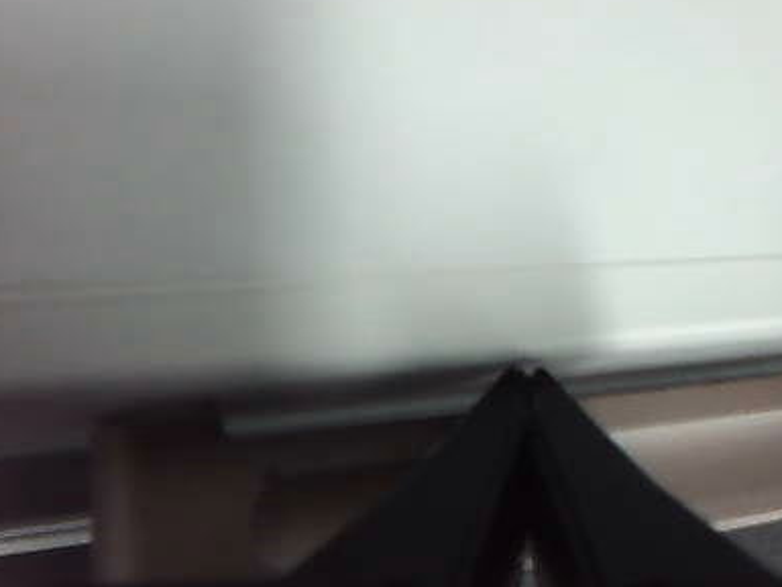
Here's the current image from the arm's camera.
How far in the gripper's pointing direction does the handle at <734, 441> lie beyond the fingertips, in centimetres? 2.4 cm
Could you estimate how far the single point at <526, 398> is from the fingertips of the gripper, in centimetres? 0.7 cm
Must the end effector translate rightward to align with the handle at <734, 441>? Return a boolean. true
